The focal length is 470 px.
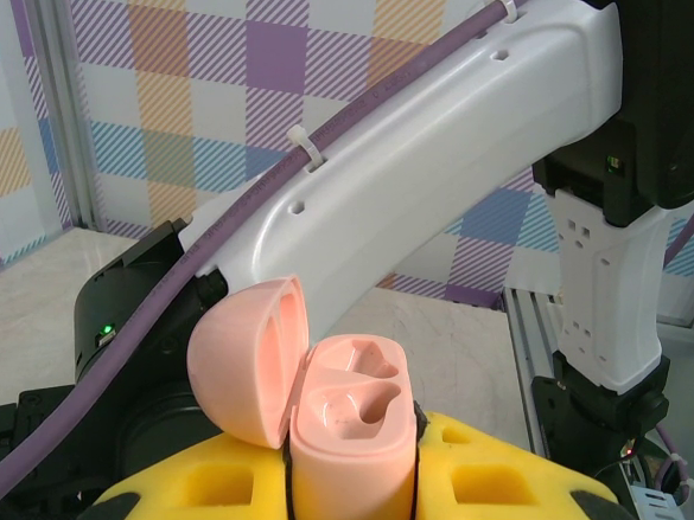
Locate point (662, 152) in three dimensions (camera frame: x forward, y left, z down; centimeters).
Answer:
(19.8, -13.6, -4.6)

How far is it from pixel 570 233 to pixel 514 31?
0.511 feet

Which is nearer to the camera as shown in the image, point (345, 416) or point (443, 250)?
point (345, 416)

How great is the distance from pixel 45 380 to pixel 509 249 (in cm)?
63.7

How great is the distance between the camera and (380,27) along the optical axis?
2.032ft

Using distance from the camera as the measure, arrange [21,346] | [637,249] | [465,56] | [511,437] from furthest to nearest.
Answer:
[21,346] → [511,437] → [637,249] → [465,56]

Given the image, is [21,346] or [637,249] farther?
[21,346]

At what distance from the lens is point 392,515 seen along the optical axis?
72mm

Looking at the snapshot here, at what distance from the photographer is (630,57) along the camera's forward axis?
0.177 m

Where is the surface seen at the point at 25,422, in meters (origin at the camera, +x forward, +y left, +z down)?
(0.182, 0.127, 0.064)

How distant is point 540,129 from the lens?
0.186 m

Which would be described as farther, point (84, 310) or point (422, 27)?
point (422, 27)

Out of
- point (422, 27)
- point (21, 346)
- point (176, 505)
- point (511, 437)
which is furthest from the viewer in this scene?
point (422, 27)

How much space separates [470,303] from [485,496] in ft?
2.408

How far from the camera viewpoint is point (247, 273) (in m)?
0.155

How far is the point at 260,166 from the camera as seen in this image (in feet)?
2.440

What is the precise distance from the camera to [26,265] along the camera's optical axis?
26.12 inches

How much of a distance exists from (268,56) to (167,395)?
61.4cm

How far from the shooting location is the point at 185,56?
2.247 feet

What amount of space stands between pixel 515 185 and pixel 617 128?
49.5 centimetres

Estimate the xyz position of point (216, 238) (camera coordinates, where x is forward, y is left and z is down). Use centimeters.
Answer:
(16.3, 4.5, -0.7)

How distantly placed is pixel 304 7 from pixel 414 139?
1.811 ft

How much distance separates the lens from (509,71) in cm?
16.8
